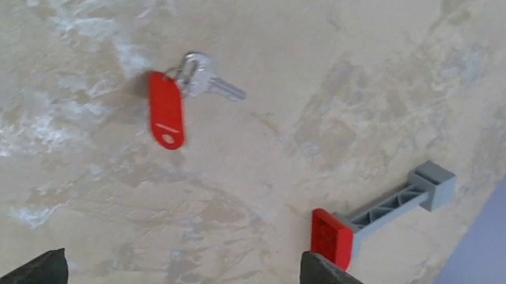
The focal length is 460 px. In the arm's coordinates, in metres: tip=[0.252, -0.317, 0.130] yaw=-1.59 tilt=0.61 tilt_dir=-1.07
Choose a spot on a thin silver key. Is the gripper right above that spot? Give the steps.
Thin silver key: pixel (198, 81)
Spot straight below the gripper: (63, 121)
Offset right in the image: about 0.081 m
Offset up in the image: about 0.009 m
Image right, in the arm's axes = (cos(yaw), sin(yaw)) = (cos(-1.59), sin(-1.59)) = (-0.019, -1.000)
Image up, in the arm's axes = (-sin(yaw), cos(yaw)) = (1.000, -0.019)
Move = offset right * image right + offset up * image up = 0.081 * (-0.019, -1.000) + 0.009 * (1.000, -0.019) = (0.007, -0.081) m
Goal = tip + move = (0.252, -0.317) + (0.007, -0.081) = (0.259, -0.398) m
Distance to move = sqrt(0.007^2 + (-0.081)^2) = 0.081 m
Lined up (within 0.02 m)? 0.081 >= 0.02, so no
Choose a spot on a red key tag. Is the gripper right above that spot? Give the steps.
Red key tag: pixel (167, 118)
Spot straight below the gripper: (63, 121)
Offset right in the image: about 0.048 m
Offset up in the image: about 0.001 m
Image right, in the arm's axes = (cos(yaw), sin(yaw)) = (cos(-1.59), sin(-1.59)) = (-0.019, -1.000)
Image up, in the arm's axes = (-sin(yaw), cos(yaw)) = (1.000, -0.019)
Move = offset right * image right + offset up * image up = 0.048 * (-0.019, -1.000) + 0.001 * (1.000, -0.019) = (0.000, -0.048) m
Goal = tip + move = (0.252, -0.317) + (0.000, -0.048) = (0.252, -0.365) m
Distance to move = sqrt(0.000^2 + (-0.048)^2) = 0.048 m
Lined up (within 0.02 m)? 0.048 >= 0.02, so no
